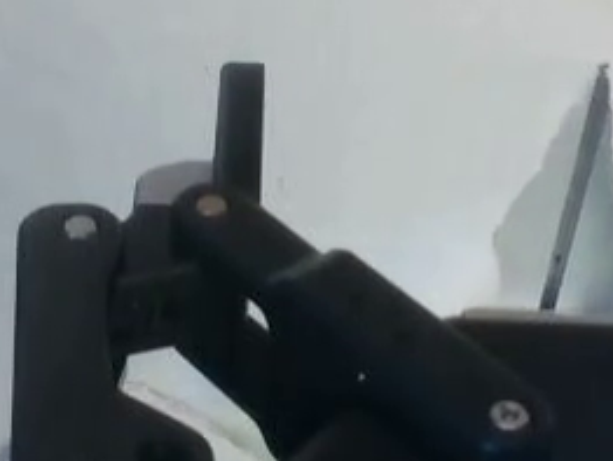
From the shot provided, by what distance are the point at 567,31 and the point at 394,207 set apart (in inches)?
4.83

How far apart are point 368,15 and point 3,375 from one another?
0.988ft

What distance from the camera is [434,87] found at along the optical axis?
62.9 centimetres

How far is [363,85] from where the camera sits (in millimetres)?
629

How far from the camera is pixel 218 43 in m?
0.614

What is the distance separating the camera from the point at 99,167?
26.12 inches

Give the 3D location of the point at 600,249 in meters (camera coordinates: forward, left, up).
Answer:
(0.693, -0.143, -0.009)

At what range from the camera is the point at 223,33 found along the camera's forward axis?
611 millimetres

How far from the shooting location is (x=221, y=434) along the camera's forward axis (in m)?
0.782

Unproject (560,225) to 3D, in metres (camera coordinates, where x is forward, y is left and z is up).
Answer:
(0.686, -0.123, 0.002)

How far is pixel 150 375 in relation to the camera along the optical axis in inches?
29.97

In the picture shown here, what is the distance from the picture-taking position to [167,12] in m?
0.604

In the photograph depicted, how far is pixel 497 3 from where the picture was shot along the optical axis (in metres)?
0.598

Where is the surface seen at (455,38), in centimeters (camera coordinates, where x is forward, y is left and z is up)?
(61.1, -6.3, 8.2)
